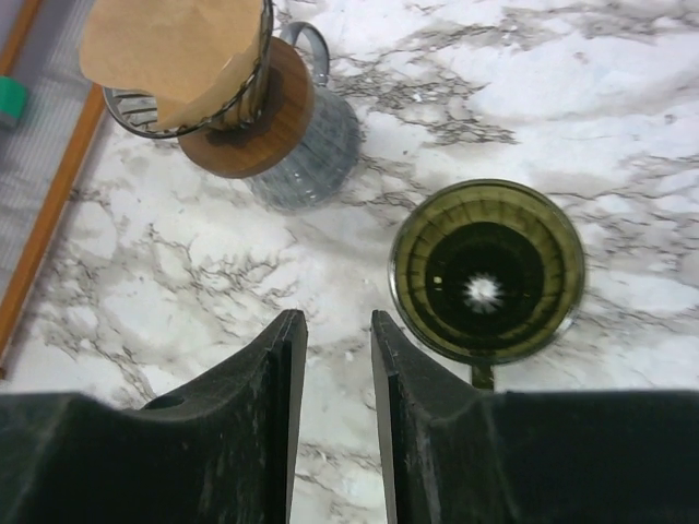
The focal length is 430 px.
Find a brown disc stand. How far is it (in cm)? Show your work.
Location: (238, 153)
Opposite edges: (210, 171), (306, 68)
Span in the image = √((306 - 210)² + (171 - 68)²) = 141 px
Real span ≈ 9.0 cm
Distance = focal length · real span / span in the image = 430 · 9.0 / 141 = 27.4 cm
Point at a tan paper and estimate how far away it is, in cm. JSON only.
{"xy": [137, 37], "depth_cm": 24.2}
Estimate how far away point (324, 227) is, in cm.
36.3
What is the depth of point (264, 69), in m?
0.228
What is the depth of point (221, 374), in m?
0.089
